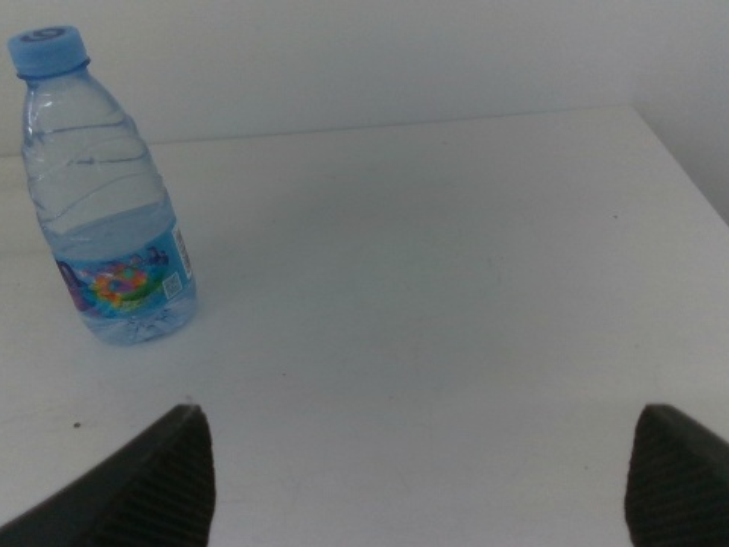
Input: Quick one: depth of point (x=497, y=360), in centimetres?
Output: 35.0
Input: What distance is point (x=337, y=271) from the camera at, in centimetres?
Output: 43.2
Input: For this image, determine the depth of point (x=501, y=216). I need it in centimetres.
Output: 47.2
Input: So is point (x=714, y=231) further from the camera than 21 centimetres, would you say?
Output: yes
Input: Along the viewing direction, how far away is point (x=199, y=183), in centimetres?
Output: 55.5
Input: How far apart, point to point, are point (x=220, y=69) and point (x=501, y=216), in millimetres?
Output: 279
